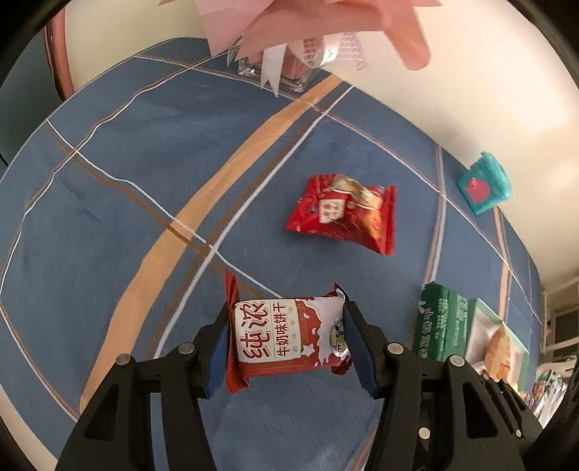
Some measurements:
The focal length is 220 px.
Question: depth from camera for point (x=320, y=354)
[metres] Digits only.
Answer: 0.098

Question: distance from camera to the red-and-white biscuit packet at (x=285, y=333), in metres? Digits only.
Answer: 0.097

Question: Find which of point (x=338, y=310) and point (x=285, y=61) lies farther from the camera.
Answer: point (x=285, y=61)

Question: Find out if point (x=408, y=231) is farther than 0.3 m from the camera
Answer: no

